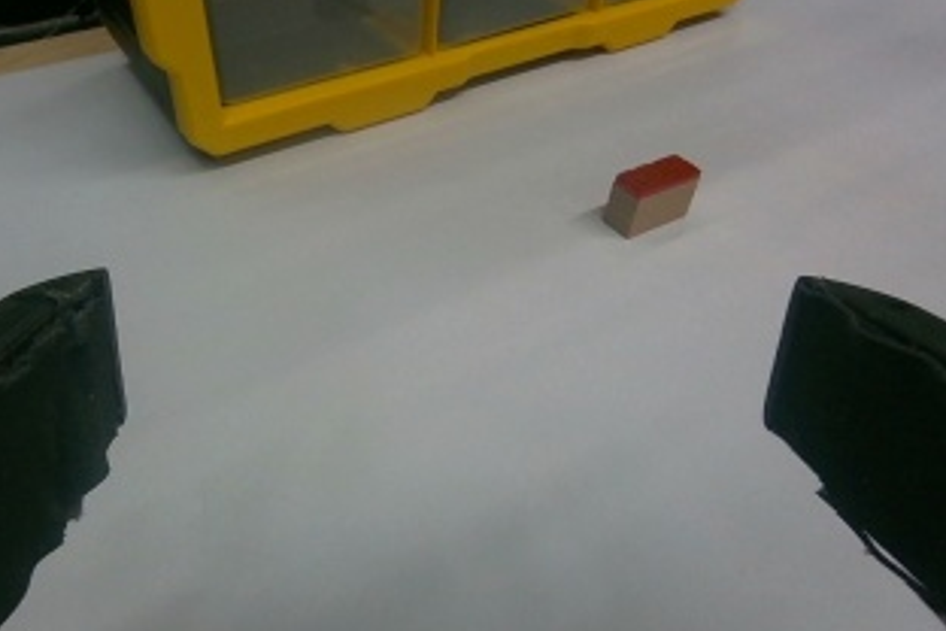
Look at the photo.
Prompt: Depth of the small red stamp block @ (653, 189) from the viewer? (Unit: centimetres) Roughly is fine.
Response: 26 cm

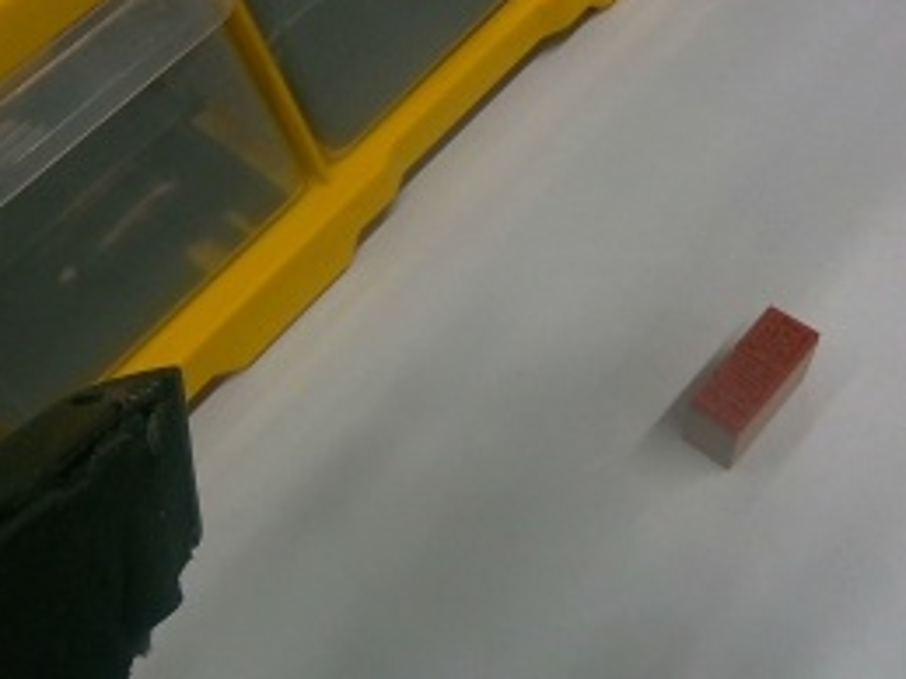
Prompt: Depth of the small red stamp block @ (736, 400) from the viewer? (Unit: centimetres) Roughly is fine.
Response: 18 cm

